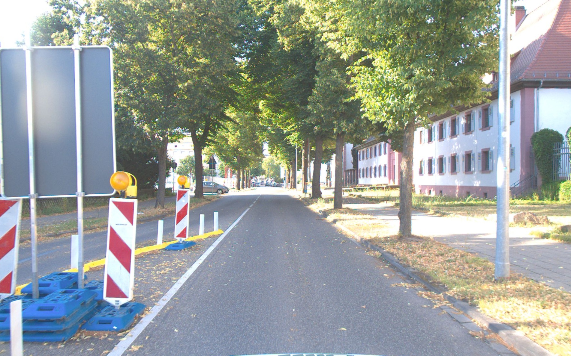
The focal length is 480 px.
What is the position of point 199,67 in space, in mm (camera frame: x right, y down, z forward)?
(-4052, -5012, 22951)

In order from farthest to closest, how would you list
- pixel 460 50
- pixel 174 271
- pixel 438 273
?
1. pixel 460 50
2. pixel 174 271
3. pixel 438 273

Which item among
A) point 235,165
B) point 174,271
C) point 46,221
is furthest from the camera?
point 235,165

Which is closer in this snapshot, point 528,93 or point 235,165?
point 528,93

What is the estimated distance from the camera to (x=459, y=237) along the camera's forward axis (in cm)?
1170

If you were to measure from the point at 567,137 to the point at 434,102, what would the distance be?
693 inches

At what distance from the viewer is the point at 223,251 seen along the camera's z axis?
10444 millimetres

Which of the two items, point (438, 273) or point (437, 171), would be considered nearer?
point (438, 273)

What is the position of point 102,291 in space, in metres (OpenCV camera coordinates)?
(-2.14, 1.26, 5.71)

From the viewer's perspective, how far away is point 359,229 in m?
14.6

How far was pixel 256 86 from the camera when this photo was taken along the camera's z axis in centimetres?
3419

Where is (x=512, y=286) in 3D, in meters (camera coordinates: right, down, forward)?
(3.10, 1.41, 6.59)

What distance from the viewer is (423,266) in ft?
26.6

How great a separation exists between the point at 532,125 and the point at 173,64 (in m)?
21.6

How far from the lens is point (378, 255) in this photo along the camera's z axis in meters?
10.1

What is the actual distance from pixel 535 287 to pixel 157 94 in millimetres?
18831

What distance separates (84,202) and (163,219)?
612 inches

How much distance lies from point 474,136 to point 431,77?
95.1ft

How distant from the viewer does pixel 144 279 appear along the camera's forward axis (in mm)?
7494

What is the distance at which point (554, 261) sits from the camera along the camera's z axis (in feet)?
27.0

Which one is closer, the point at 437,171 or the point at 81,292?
the point at 81,292

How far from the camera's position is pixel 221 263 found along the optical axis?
8.90 m

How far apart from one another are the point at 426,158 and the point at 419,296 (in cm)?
4406
